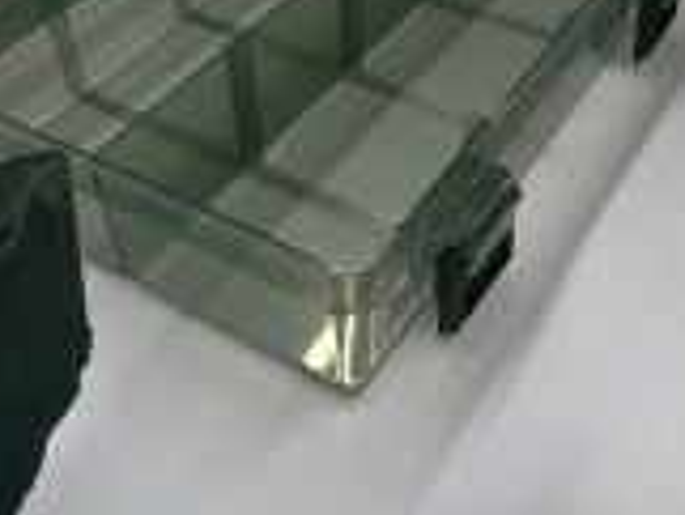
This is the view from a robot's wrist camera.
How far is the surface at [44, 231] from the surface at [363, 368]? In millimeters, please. 104 millimeters
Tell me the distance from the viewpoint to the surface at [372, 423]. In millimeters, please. 191 millimeters
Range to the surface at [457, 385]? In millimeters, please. 197 millimeters
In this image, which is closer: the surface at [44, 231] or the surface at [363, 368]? The surface at [44, 231]
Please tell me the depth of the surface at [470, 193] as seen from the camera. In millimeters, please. 184 millimeters
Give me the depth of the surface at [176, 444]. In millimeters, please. 189 millimeters
